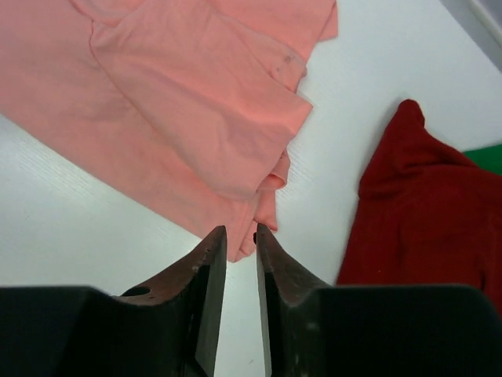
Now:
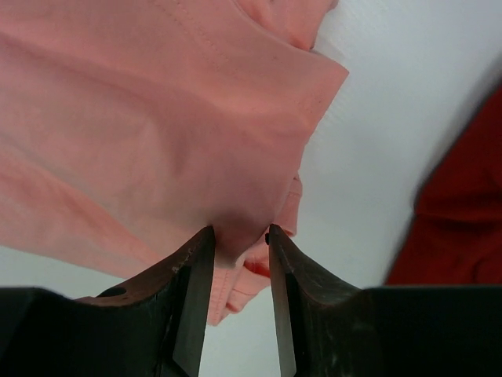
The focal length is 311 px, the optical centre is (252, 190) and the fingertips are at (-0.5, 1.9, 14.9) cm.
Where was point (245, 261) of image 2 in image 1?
[254, 216]
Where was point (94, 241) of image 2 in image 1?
[173, 185]
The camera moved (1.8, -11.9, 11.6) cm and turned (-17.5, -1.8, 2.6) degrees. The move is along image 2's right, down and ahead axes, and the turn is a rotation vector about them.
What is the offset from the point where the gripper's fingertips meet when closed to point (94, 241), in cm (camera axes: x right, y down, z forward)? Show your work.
In image 1: (173, 185)
Lens distortion: small
Without the rotation = (173, 185) rotated by (17.5, 1.8, -2.6) degrees = (177, 91)
Parallax in y = 91 - 241 = -150 px
Pixels from centre = 91 - 190 = -99 px
Depth = (focal length * move down - pixels from centre * move ahead) / parallax = (311 * (-11.9) - (-99) * 11.6) / (-150) = (-3700.9 - (-1148.4)) / (-150) = -2552.5 / (-150) = 17.0 cm
Right of the camera = (x - centre x) * depth / focal length = (94 - 252) * 17.0 / 311 = -8.6 cm
Down from the camera = (y - centre y) * depth / focal length = (241 - 190) * 17.0 / 311 = 2.8 cm
Offset = (right, down, depth) - fingertips = (-8.6, 2.8, 17.0) - (-0.5, 1.9, 14.9) = (-8.1, 0.9, 2.1) cm
Between the fingers? no
